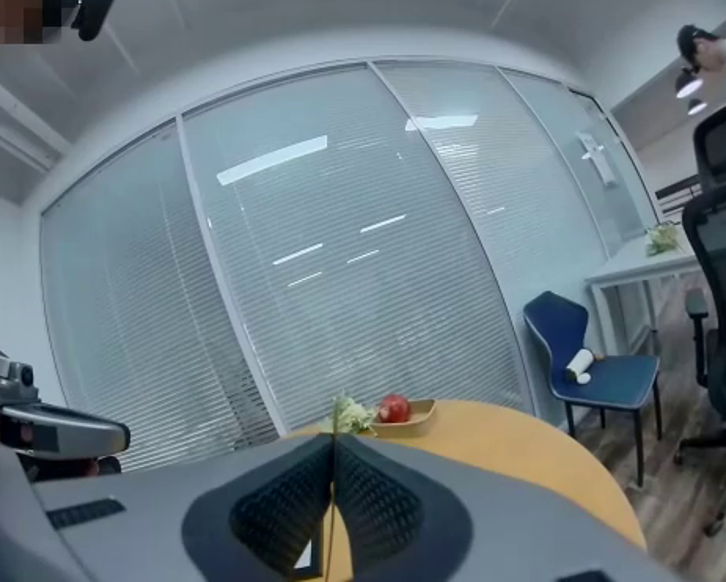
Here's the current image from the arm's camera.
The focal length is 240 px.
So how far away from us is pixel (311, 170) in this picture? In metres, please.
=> Looks like 0.960 metres.
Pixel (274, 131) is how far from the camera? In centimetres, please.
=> Estimated at 96.9 centimetres.
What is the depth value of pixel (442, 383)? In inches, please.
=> The camera is 35.6 inches from pixel (442, 383).
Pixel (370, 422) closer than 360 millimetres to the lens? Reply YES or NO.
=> NO
